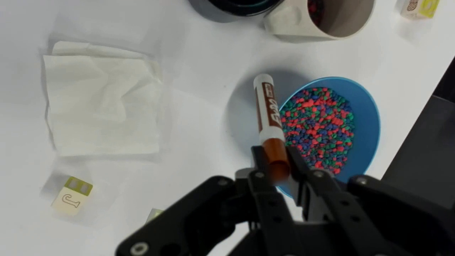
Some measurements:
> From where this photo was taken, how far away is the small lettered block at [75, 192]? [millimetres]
316 millimetres
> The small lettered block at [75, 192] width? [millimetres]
30 millimetres
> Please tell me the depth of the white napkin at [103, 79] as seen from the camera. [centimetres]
30.9 centimetres
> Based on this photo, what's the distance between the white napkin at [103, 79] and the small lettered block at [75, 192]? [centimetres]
14.1 centimetres
